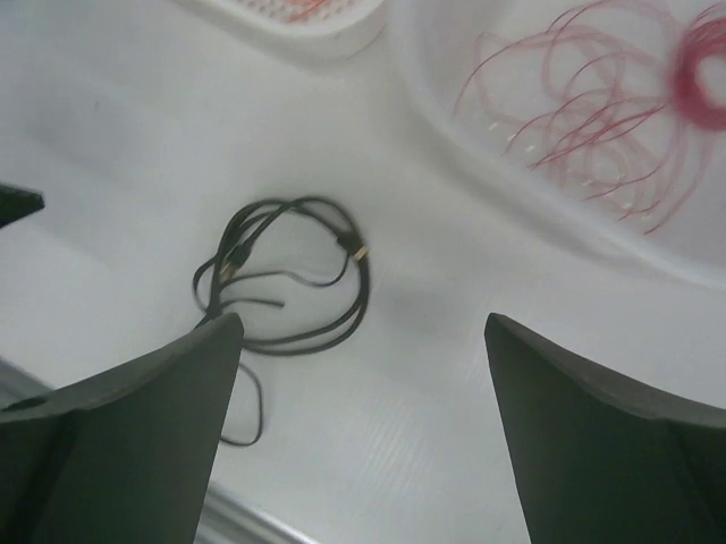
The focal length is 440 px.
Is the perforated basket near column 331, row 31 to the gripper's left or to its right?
It's left for the perforated basket near column 331, row 31.
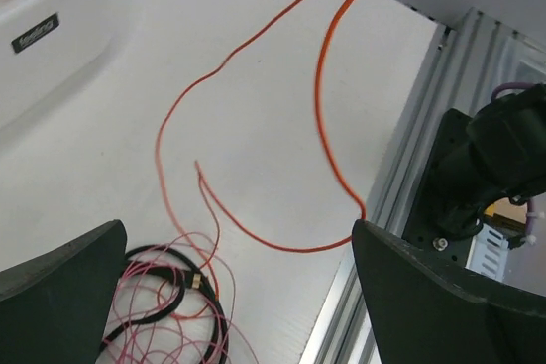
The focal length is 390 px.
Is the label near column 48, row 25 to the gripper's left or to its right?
It's left for the label near column 48, row 25.
